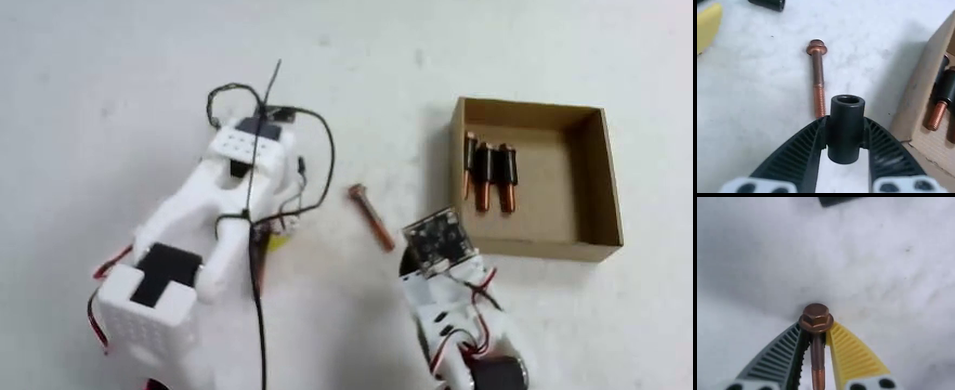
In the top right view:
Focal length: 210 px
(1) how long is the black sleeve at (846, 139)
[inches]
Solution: I'd say 1.6 inches.
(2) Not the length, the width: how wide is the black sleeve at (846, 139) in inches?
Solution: Approximately 0.9 inches.
